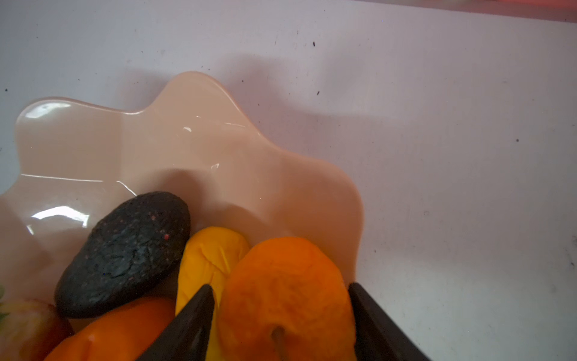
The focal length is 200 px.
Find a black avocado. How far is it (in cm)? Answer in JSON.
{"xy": [133, 248], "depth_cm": 11.6}
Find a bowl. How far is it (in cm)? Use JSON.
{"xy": [97, 155], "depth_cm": 13.9}
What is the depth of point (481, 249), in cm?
15.1
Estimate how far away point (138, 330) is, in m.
0.10
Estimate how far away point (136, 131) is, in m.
0.13
